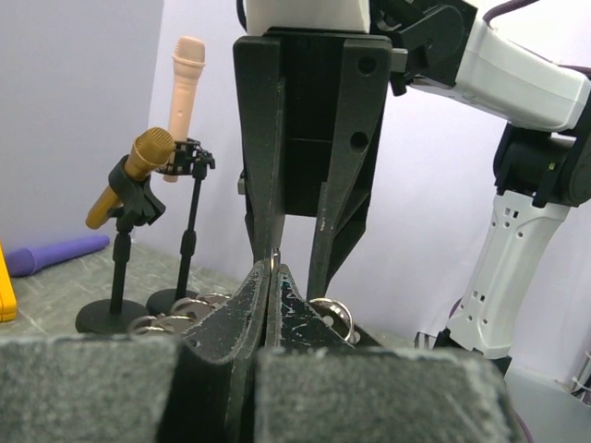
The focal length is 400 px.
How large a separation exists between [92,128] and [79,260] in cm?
26.7

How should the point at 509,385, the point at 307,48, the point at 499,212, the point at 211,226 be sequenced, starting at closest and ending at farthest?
the point at 307,48
the point at 499,212
the point at 509,385
the point at 211,226

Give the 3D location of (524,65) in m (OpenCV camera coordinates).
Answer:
(0.201, -0.137, 0.349)

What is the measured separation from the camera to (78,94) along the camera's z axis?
2.381ft

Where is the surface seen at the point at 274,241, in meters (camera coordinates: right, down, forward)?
(-0.010, 0.009, 0.184)

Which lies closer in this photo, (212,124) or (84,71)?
(84,71)

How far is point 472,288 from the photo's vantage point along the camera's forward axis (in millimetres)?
489

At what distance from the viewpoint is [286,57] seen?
18.1cm

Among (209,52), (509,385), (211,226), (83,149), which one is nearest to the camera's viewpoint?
(509,385)

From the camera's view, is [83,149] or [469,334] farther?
[83,149]

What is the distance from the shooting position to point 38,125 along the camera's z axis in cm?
66.8

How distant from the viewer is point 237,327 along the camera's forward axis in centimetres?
8.6

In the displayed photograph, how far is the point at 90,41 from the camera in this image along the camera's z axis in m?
0.719

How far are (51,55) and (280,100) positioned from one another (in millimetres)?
657

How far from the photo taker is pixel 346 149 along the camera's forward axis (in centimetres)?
17.9

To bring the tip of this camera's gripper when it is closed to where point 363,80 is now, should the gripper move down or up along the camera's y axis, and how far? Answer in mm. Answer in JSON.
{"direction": "up", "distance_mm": 80}

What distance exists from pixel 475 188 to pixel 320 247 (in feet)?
2.132

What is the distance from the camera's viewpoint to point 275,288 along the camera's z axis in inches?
4.47

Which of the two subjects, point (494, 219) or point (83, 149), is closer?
point (494, 219)

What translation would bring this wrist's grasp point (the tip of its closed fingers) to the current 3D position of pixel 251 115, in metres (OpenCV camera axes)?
(-0.012, -0.067, 0.033)

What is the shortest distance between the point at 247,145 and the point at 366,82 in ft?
0.194

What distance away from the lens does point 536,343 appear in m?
0.763

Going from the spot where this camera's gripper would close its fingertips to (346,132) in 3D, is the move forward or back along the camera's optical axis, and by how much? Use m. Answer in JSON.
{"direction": "forward", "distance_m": 0.030}

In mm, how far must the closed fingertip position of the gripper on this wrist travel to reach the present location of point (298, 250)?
713

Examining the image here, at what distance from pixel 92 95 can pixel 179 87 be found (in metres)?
0.255

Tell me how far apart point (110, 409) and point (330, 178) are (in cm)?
15.5

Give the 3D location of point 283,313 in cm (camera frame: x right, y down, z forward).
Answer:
(-0.3, 2.2, 9.4)
